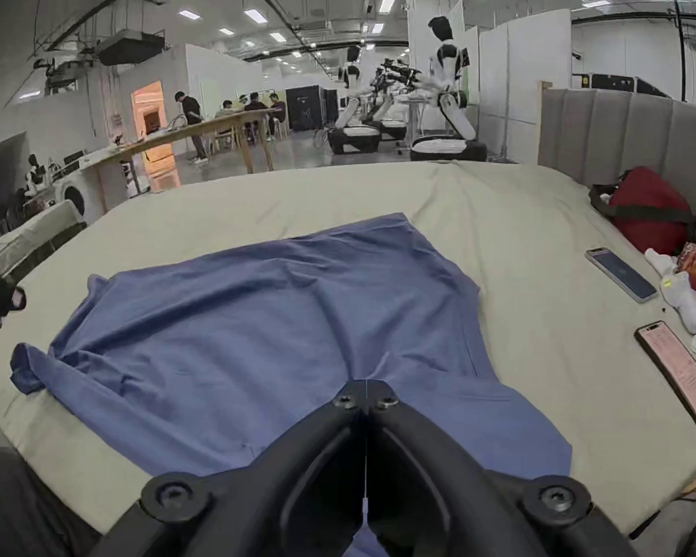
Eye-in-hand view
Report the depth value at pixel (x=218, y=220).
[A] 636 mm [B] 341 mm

[A]

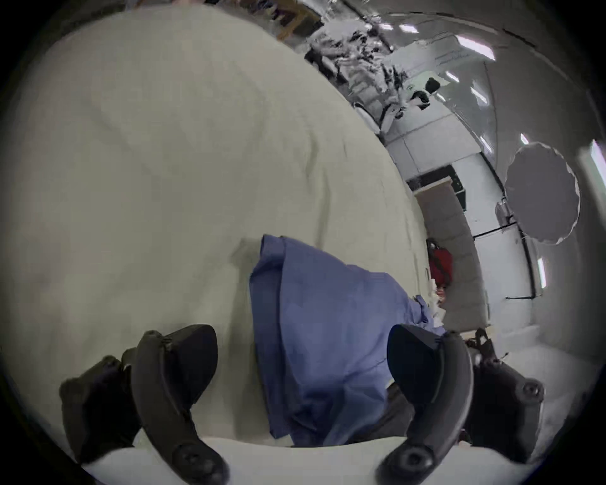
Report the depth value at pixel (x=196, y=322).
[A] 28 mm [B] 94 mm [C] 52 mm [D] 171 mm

[B]

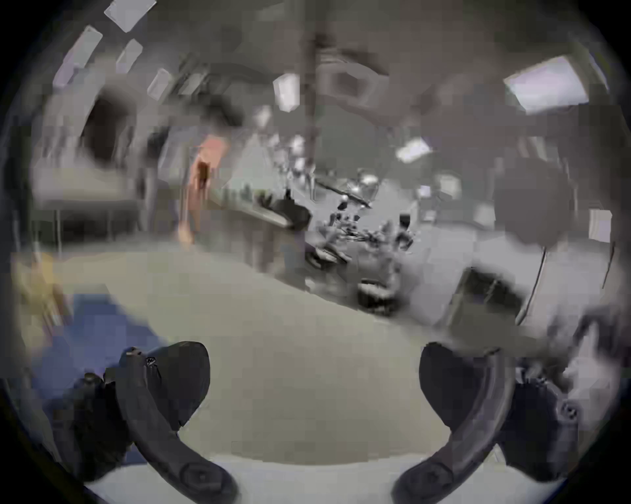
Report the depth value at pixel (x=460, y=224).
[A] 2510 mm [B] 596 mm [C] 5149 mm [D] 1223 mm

[A]

